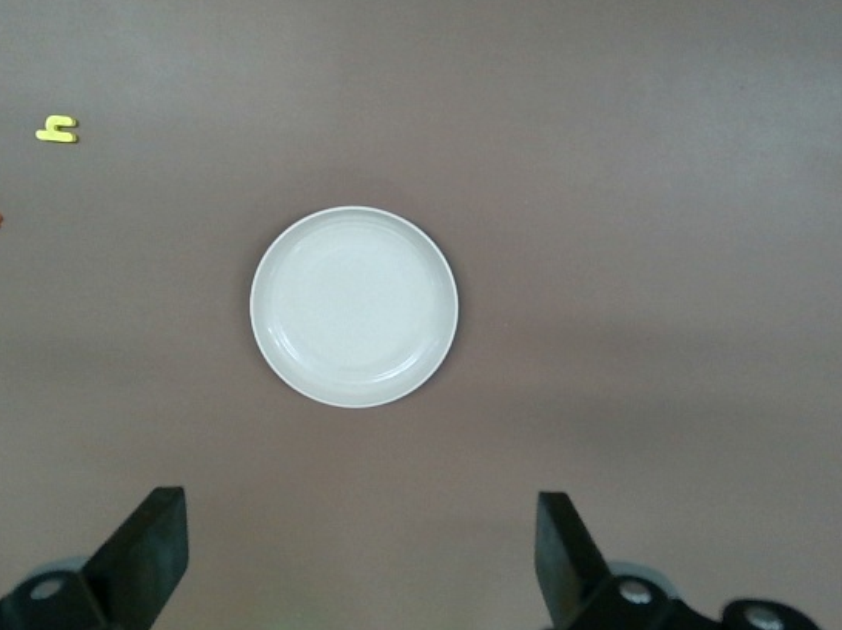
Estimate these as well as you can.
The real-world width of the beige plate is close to 20.0 centimetres.
